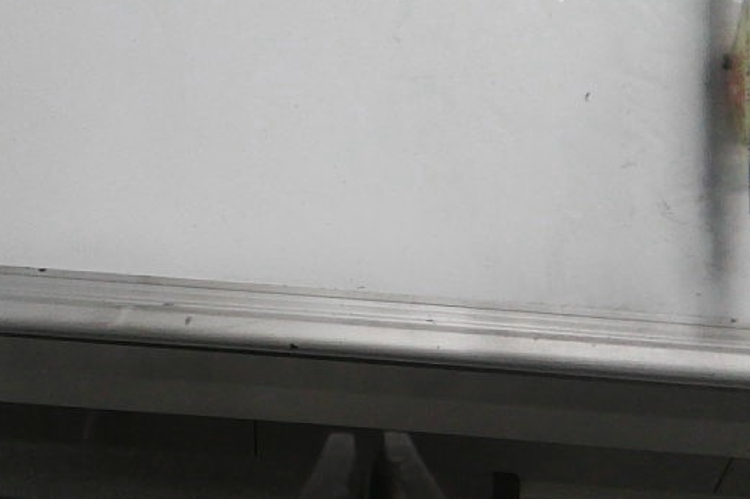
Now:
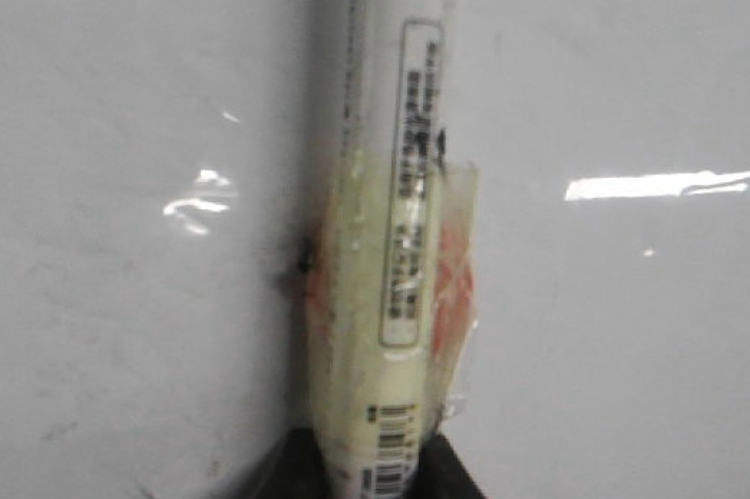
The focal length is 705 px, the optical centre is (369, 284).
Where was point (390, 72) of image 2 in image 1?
out of view
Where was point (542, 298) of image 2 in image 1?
out of view
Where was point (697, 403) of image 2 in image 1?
out of view
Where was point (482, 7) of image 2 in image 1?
out of view
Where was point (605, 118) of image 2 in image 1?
out of view
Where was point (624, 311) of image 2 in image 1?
out of view
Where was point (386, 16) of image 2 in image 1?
out of view
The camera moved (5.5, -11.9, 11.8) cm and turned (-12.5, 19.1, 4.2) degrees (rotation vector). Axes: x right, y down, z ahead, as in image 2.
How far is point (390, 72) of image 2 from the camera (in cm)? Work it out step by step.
In image 1: out of view, so can't triangulate
Estimated depth ≈ 9.5 cm
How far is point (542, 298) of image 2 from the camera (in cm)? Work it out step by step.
In image 1: out of view, so can't triangulate
Estimated depth ≈ 13.6 cm
